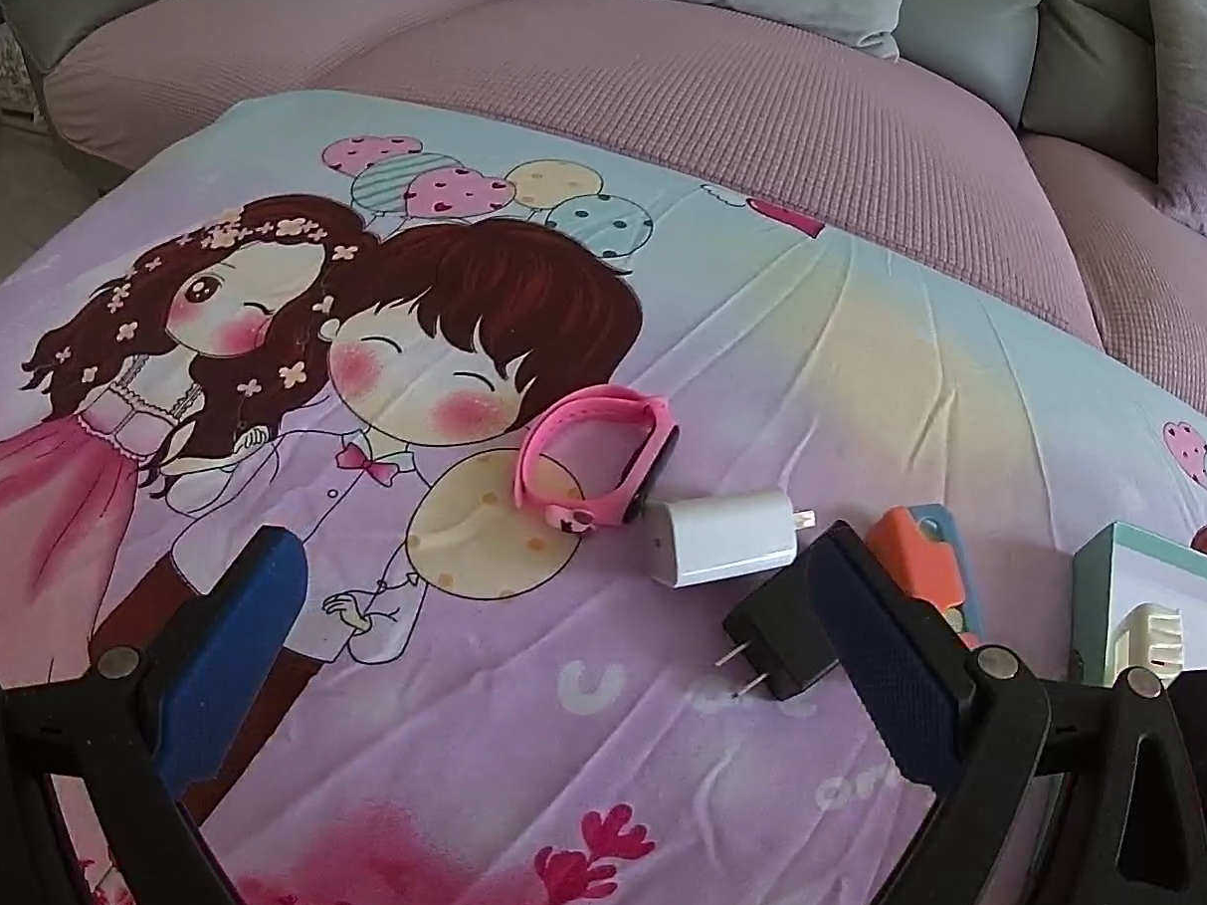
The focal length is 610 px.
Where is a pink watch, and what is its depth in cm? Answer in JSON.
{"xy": [596, 401], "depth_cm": 23.4}
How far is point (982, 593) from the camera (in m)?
0.191
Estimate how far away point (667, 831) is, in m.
0.144
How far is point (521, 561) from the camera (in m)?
0.209
